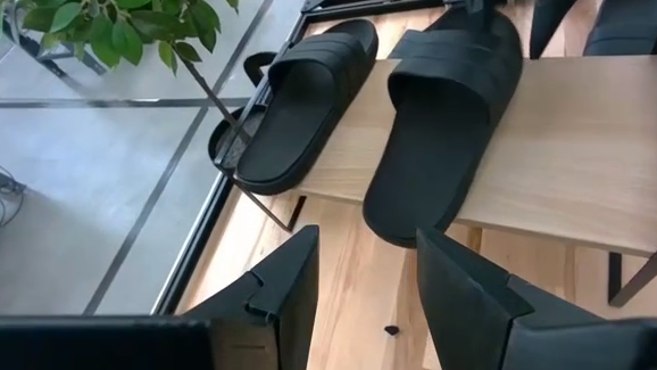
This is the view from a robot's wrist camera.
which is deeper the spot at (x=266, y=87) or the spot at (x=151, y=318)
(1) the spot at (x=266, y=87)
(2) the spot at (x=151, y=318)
(1)
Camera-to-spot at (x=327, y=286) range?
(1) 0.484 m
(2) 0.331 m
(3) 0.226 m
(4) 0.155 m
(1)
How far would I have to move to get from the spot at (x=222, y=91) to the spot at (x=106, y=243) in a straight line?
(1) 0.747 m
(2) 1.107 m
(2)
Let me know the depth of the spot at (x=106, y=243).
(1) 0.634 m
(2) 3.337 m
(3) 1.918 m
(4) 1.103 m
(3)
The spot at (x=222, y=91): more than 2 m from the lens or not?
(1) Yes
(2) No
(1)
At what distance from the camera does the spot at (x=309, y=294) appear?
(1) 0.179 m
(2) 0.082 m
(2)
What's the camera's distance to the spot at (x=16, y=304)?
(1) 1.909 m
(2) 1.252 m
(1)
